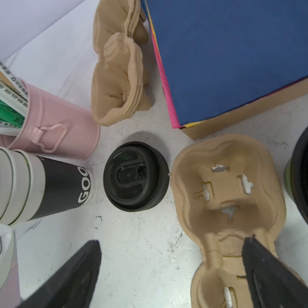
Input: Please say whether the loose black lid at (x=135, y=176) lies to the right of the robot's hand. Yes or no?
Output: no
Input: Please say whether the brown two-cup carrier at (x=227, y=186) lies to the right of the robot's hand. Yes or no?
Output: yes
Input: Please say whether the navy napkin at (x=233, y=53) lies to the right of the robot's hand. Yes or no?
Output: yes
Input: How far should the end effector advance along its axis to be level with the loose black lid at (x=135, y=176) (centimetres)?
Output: around 13 cm
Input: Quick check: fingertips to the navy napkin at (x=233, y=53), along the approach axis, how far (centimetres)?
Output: around 15 cm
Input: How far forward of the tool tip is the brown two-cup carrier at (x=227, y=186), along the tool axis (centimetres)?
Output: around 11 cm
